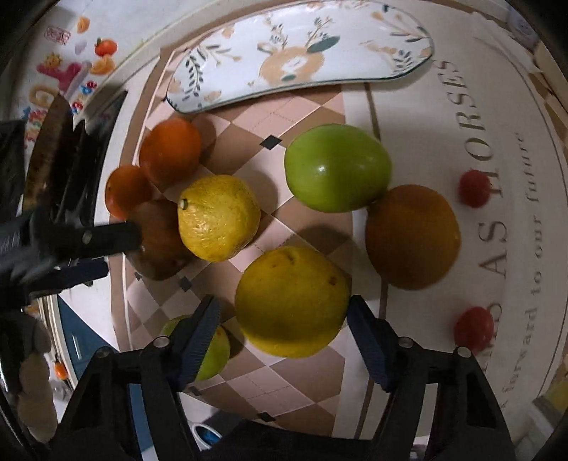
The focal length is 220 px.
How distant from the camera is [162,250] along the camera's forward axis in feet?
0.474

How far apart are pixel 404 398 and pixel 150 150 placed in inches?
8.62

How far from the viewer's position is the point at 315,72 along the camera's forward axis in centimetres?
14.6

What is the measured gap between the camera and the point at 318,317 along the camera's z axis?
0.096 metres

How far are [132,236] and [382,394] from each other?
21.6 cm

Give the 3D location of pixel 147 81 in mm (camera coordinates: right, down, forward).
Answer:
(-247, -290, 262)

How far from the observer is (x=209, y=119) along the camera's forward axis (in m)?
0.190

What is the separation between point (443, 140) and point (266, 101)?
153 mm

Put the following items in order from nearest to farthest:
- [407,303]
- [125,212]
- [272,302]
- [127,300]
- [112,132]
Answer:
[272,302] → [407,303] → [125,212] → [127,300] → [112,132]

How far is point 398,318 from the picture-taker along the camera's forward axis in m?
0.125

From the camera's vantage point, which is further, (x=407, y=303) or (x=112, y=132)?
(x=112, y=132)

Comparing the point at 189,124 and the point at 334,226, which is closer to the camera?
the point at 334,226

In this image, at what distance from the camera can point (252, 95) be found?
147 millimetres

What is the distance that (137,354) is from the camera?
0.207 feet

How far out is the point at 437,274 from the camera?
82 mm

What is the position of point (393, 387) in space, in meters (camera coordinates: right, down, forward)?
(0.038, 0.051, 0.056)

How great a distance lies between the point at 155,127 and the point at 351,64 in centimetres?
18.1

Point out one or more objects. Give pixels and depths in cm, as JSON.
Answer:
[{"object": "green apple", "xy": [337, 167], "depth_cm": 9.7}, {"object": "large yellow fruit", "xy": [291, 301], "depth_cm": 9.6}, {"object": "lemon", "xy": [218, 218], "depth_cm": 11.6}, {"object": "orange-brown fruit", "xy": [412, 236], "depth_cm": 8.3}]
